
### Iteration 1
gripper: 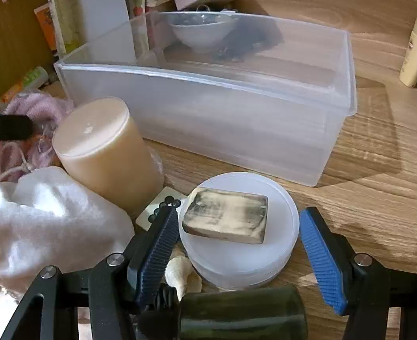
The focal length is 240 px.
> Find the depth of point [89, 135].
126 mm
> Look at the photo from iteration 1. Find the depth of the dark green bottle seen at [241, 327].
83 mm

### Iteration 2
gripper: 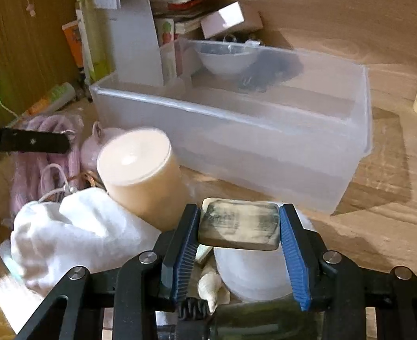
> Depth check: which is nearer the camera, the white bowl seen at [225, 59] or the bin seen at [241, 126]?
the bin
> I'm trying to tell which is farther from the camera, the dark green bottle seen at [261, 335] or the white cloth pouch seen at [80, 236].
the white cloth pouch
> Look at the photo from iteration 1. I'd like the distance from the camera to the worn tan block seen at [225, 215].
120 mm
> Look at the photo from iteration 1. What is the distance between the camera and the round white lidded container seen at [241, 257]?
112 mm

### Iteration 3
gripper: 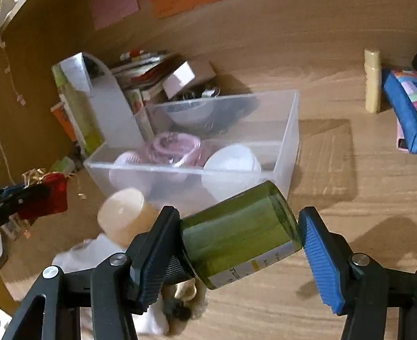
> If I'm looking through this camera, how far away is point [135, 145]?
377 mm
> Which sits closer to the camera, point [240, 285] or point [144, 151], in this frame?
point [240, 285]
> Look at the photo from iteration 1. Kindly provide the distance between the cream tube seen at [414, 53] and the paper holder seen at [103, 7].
451 mm

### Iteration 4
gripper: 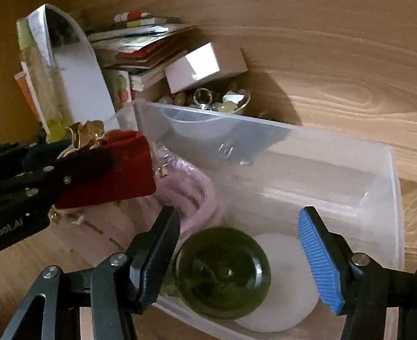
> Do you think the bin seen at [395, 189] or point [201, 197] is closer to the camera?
the bin seen at [395, 189]
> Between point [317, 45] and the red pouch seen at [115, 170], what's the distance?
242 mm
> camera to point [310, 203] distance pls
214 mm

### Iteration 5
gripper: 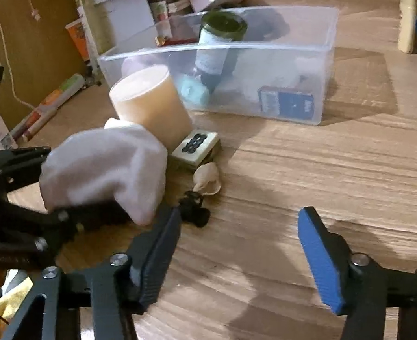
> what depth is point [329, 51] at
138 mm
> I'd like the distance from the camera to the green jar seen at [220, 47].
174 mm
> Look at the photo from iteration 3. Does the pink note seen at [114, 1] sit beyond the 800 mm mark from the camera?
no
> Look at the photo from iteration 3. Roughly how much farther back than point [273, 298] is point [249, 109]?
154 mm

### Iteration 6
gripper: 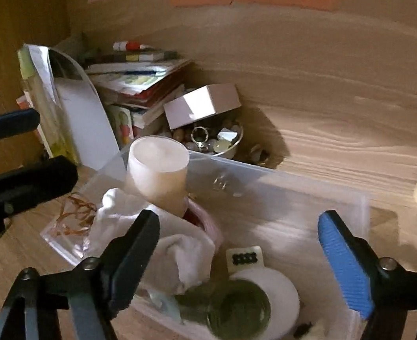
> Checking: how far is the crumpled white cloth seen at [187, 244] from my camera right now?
162 mm
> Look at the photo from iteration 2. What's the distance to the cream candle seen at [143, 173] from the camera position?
142 mm
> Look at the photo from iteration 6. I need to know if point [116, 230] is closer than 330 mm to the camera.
yes
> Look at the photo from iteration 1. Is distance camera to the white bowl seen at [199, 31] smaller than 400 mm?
yes
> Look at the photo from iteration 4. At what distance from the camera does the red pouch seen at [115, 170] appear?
153 mm
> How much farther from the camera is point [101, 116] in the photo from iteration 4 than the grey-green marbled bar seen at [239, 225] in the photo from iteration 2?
174 mm
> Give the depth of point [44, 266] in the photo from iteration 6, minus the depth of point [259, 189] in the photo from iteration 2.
37 mm
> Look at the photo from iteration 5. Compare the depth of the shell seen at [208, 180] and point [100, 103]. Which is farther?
point [100, 103]
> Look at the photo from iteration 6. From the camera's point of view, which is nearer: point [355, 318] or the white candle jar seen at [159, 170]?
point [355, 318]
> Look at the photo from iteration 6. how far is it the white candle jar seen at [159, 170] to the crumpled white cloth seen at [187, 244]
61 mm
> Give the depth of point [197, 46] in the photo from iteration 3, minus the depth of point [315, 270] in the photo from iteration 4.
330 mm
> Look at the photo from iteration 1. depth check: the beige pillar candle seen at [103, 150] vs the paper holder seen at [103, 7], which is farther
the paper holder
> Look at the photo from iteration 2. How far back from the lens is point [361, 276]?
61 mm
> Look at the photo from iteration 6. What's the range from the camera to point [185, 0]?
259 mm
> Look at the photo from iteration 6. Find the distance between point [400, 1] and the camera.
145 mm
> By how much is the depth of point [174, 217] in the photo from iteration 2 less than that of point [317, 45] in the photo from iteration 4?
57 mm
